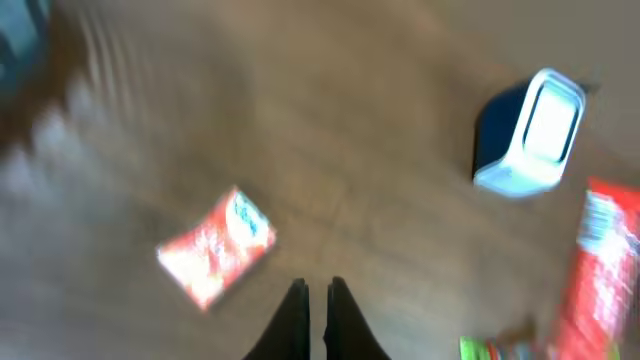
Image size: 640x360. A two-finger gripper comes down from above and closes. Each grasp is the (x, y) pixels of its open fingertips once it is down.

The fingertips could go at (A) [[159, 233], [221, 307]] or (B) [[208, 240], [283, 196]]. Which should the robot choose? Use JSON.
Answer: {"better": "A", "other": "finger_hits_object"}

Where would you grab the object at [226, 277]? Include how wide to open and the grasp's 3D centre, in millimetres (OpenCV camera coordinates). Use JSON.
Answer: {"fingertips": [[190, 214], [246, 278]], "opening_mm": 68, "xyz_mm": [-80, 52, 256]}

